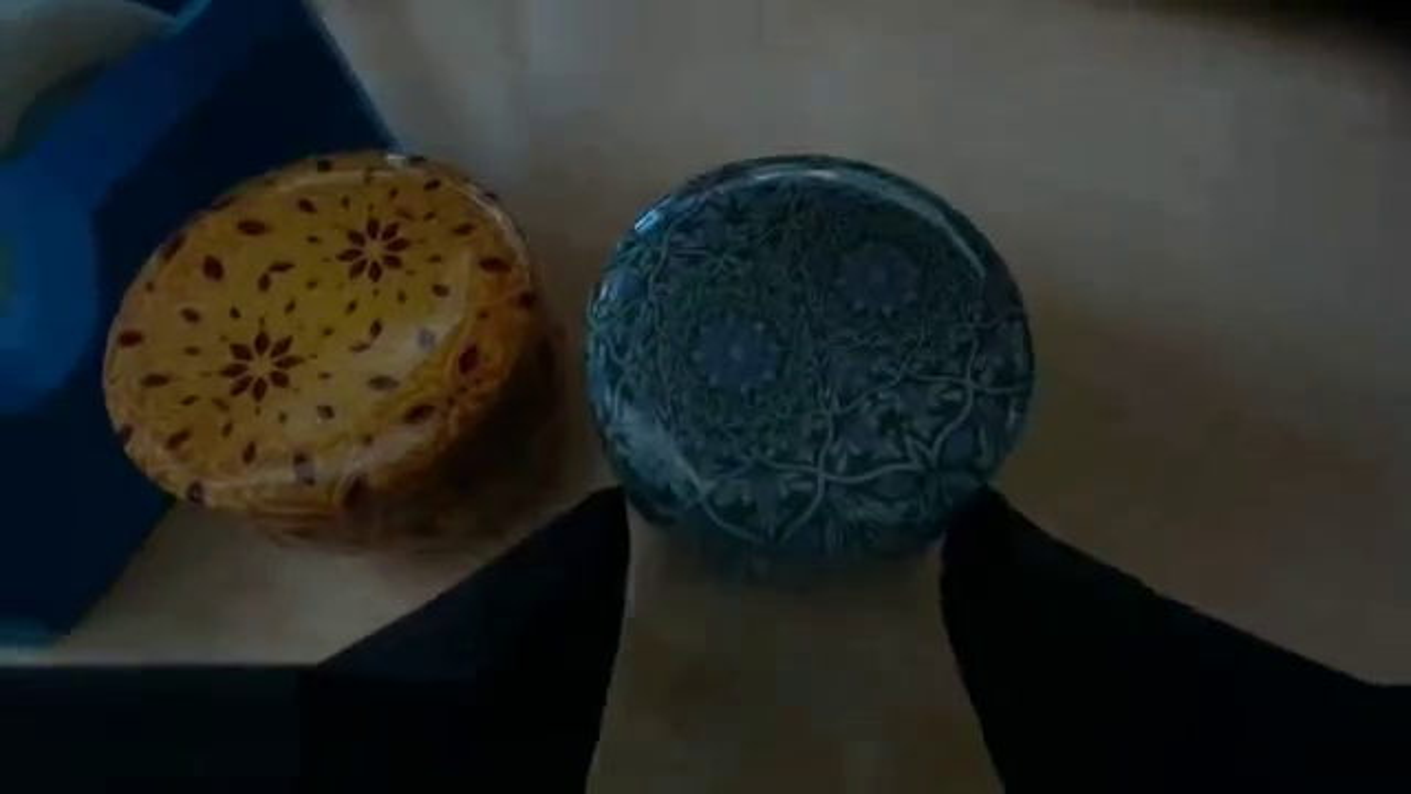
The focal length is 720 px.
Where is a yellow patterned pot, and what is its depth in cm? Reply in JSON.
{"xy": [325, 338], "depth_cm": 10.1}
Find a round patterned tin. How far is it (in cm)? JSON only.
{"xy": [810, 351], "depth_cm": 10.1}
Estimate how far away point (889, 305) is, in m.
0.102
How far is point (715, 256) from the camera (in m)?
0.107
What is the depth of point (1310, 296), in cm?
15.2
